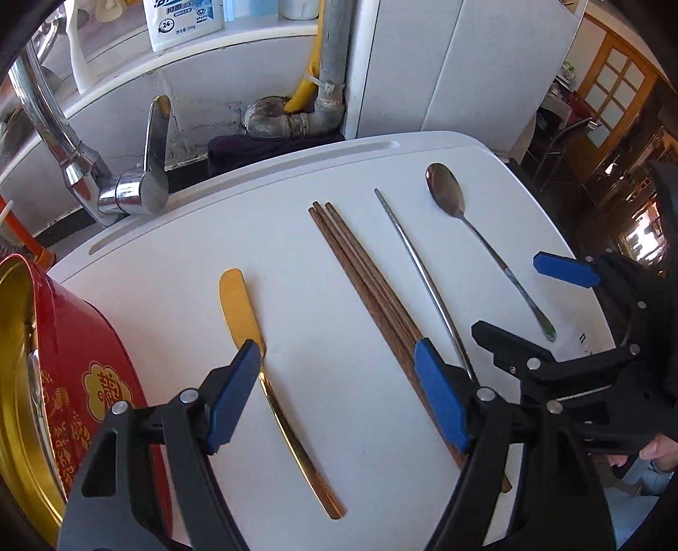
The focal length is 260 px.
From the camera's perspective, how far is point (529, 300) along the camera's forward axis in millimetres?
168

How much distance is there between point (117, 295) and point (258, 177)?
15.8 centimetres

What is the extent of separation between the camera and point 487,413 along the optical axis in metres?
0.062

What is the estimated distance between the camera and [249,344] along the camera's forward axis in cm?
10.7

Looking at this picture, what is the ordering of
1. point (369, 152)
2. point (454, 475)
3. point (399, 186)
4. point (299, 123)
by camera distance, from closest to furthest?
point (454, 475), point (399, 186), point (369, 152), point (299, 123)

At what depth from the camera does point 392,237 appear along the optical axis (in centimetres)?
18.6

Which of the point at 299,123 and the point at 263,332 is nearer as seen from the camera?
the point at 263,332

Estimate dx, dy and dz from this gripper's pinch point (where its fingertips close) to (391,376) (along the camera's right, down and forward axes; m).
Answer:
(0.033, 0.023, 0.012)

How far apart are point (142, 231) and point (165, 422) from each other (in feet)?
0.627

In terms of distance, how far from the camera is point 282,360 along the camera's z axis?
0.143 meters

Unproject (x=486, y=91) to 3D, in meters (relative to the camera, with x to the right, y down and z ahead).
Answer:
(0.191, -0.236, 0.225)

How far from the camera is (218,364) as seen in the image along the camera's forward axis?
0.140 metres

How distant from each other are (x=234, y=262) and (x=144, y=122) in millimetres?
246

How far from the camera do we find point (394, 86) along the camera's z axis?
21.8 cm

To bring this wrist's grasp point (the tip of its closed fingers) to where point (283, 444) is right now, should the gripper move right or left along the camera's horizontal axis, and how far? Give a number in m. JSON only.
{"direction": "left", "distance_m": 0.029}

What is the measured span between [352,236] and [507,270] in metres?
0.132

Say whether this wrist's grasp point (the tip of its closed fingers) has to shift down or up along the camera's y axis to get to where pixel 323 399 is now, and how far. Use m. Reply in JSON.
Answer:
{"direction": "down", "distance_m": 0.034}

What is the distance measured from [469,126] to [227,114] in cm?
32.1

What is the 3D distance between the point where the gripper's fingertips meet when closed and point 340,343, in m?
0.020

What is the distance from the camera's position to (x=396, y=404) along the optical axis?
135 millimetres

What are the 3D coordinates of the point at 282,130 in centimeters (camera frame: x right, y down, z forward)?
(-6.1, -16.7, 25.6)

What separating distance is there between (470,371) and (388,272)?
0.086 meters

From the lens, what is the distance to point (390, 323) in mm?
154

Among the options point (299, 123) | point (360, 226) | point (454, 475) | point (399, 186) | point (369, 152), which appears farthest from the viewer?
point (299, 123)

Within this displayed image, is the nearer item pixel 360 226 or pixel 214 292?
pixel 214 292

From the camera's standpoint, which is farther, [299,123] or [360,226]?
[299,123]

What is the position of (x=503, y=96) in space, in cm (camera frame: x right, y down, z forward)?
(22.5, -24.3, 23.0)
